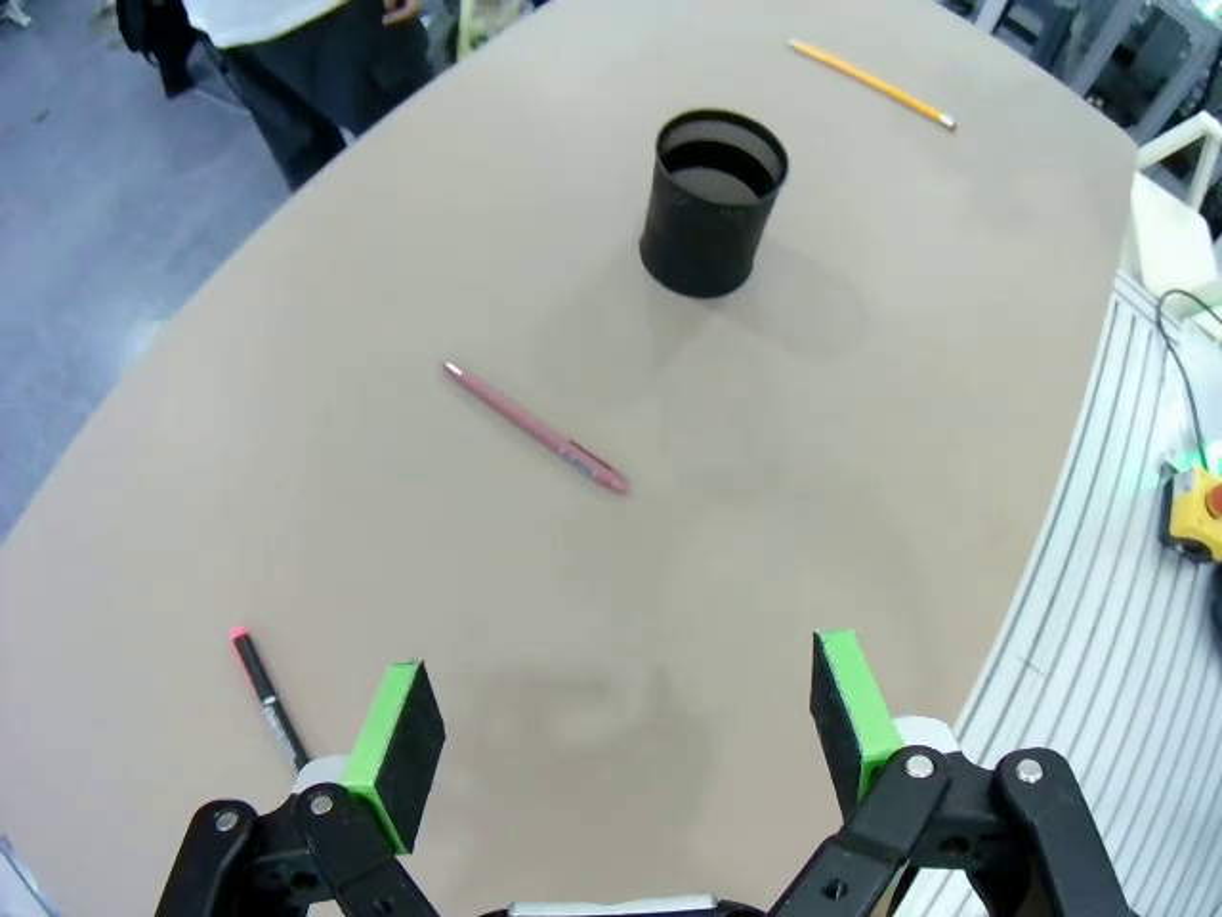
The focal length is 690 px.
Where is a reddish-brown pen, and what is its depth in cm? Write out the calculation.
Location: (537, 430)
Opposite edges: (444, 363), (627, 491)
Size in the image = √((627 − 444)² + (491 − 363)²) = 223 px
True size ≈ 14.4 cm
Distance from the camera = focal length × true size ÷ size in the image = 690 × 14.4 ÷ 223 = 44.6 cm
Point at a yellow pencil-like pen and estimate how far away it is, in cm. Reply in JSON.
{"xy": [873, 81], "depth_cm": 56.1}
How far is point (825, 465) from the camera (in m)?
0.43
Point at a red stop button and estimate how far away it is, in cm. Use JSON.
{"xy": [1198, 512], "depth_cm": 52.6}
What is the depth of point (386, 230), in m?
0.47
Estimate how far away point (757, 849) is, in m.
0.35
